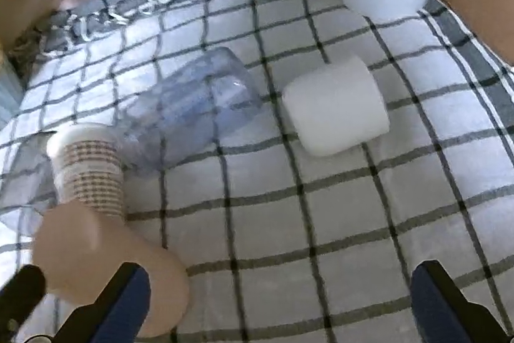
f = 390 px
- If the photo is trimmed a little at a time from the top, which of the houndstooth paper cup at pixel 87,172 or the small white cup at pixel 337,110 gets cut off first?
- the small white cup
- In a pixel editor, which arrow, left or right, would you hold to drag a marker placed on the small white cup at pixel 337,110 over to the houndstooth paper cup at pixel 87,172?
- left
